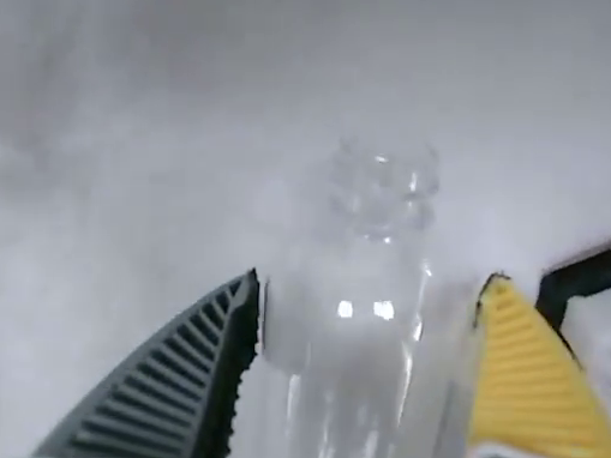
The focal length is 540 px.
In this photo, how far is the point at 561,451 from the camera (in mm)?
80

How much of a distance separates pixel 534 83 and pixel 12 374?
16.6 cm

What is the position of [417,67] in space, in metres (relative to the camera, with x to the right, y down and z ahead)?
(0.025, -0.037, 0.122)

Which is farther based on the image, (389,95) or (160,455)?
(389,95)

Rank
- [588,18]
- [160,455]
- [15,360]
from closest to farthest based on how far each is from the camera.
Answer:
[160,455] → [588,18] → [15,360]

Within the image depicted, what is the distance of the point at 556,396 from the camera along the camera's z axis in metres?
0.088

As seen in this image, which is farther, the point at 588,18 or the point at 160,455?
the point at 588,18

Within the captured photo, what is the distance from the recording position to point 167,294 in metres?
0.153

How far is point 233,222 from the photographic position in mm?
143

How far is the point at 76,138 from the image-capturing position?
0.136m

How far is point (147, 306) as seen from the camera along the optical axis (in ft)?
0.509

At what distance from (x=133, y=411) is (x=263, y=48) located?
0.081 meters

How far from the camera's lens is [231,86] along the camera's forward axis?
127 millimetres

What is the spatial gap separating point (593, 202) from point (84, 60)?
127mm

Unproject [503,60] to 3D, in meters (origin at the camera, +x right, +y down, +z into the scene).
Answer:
(0.044, -0.037, 0.119)

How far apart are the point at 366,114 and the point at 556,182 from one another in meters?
0.049

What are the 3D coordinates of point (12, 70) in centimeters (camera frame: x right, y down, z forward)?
(-7.1, -3.9, 13.1)

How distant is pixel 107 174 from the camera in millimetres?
140

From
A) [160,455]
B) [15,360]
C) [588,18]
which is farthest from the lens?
[15,360]

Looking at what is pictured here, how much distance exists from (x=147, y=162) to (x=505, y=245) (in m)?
0.094

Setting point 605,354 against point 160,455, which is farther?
point 605,354

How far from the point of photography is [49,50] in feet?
0.421

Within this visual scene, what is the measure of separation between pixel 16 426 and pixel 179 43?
134 millimetres
